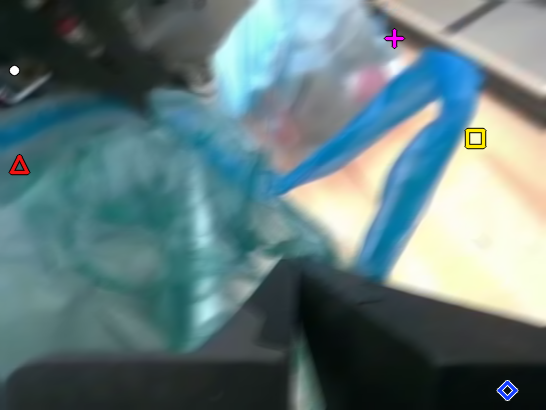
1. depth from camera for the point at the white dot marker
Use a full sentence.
The depth at the point at the white dot marker is 15.2 cm.
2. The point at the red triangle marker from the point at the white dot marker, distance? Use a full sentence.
The Euclidean distance from the point at the red triangle marker to the point at the white dot marker measures 5.1 cm.
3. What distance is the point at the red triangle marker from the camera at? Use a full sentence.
The point at the red triangle marker is at a depth of 18.1 cm.
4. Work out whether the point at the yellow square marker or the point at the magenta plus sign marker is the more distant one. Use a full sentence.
Looking at the point at the yellow square marker and the point at the magenta plus sign marker, the one further back is the point at the magenta plus sign marker.
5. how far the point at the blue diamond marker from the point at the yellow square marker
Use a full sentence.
The actual distance between the point at the blue diamond marker and the point at the yellow square marker is close to 45.2 cm.
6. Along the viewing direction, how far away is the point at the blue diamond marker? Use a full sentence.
Relative to the camera, the point at the blue diamond marker sits at a depth of 3.7 cm.
